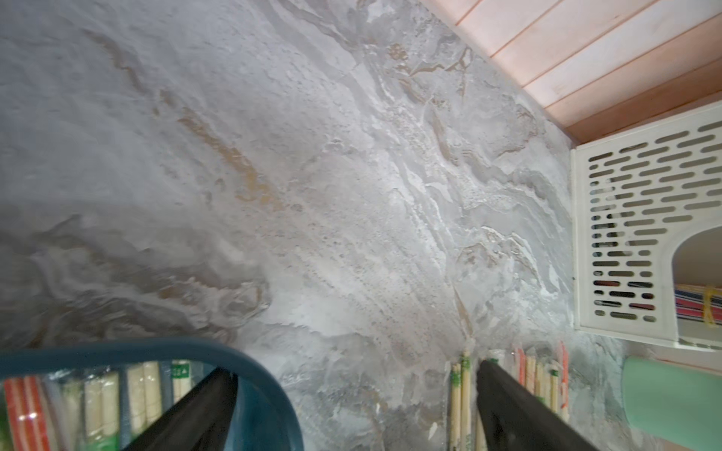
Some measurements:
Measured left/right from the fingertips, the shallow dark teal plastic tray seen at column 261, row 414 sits 5 centimetres to the left.
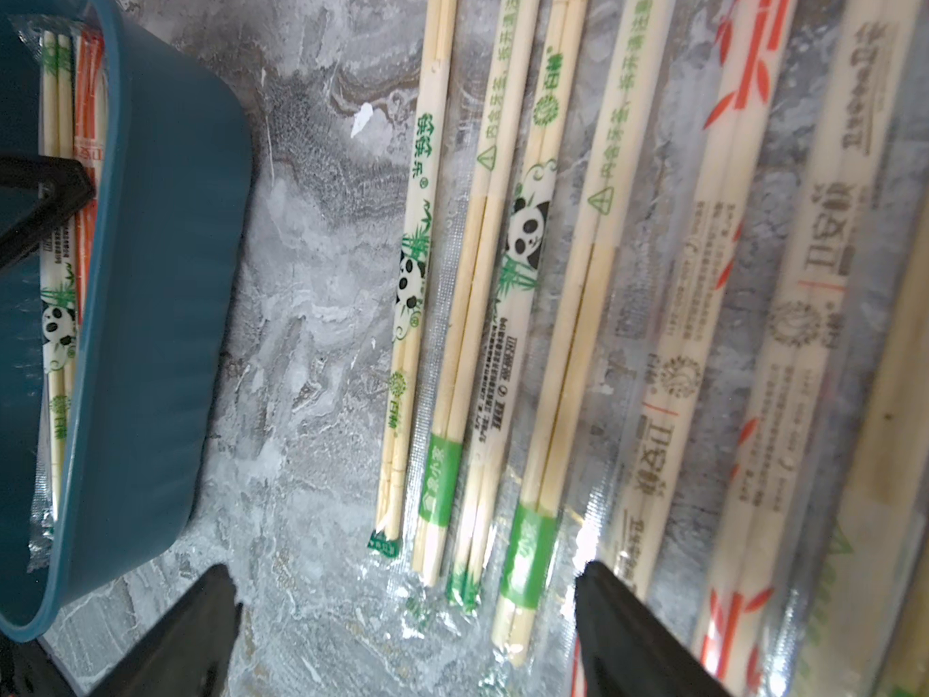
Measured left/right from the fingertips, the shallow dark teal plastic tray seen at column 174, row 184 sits 9 centimetres to the left.
